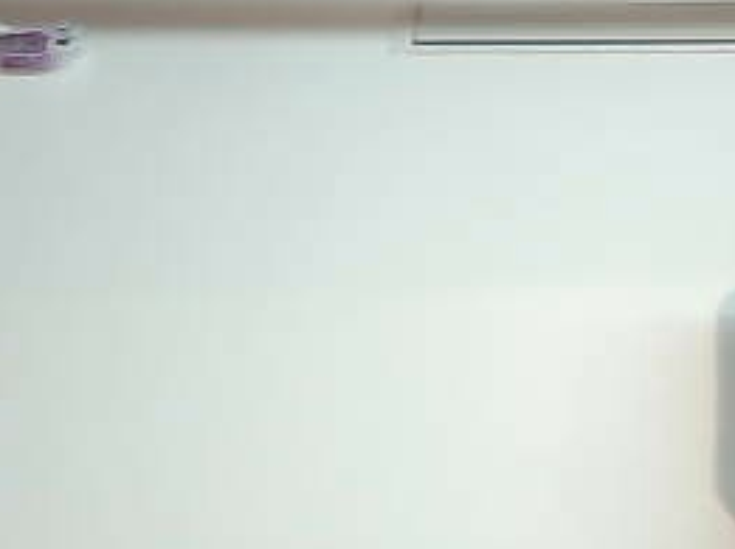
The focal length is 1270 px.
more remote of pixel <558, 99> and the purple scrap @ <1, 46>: the purple scrap @ <1, 46>
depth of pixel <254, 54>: 81.9 cm
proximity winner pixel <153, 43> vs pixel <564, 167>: pixel <564, 167>
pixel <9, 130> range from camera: 71.3 cm
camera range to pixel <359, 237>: 56.5 cm
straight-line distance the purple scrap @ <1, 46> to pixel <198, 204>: 27.6 cm
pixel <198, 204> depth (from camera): 61.2 cm
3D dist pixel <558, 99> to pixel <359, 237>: 20.5 cm
